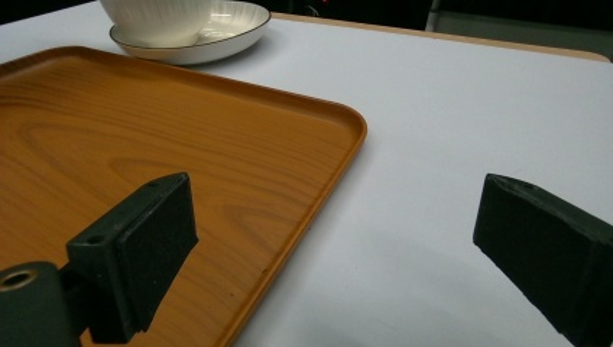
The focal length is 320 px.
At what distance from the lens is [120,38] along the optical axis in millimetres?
329

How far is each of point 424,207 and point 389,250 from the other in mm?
38

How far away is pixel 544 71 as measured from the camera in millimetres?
307

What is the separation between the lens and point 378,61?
330mm

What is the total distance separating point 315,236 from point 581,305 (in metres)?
0.114

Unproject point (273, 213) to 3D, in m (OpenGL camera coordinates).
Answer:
(-0.018, -0.022, -0.173)

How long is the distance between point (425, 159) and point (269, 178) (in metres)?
0.104

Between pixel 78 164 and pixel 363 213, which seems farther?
pixel 78 164

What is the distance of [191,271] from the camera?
14.8 cm

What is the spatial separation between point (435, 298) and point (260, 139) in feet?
0.484

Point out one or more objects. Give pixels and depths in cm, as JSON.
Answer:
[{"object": "wooden tray", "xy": [145, 130], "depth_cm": 23.9}]

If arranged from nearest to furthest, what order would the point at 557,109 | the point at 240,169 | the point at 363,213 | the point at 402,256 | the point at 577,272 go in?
the point at 577,272, the point at 402,256, the point at 363,213, the point at 240,169, the point at 557,109

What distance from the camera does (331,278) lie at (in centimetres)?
14.7

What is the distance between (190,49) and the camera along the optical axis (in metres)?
0.300

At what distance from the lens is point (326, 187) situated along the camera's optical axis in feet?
0.612

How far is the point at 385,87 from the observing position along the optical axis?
11.26 inches

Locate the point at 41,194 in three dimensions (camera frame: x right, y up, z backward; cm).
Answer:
(-16.3, -1.3, -19.2)

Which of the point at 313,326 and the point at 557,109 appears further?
the point at 557,109
